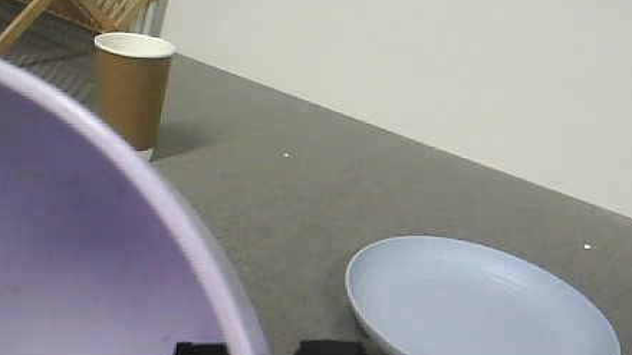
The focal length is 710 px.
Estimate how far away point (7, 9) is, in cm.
133.7
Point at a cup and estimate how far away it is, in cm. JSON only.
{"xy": [132, 61], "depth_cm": 74.2}
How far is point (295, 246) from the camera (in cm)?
69.3
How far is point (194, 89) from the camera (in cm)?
108.9
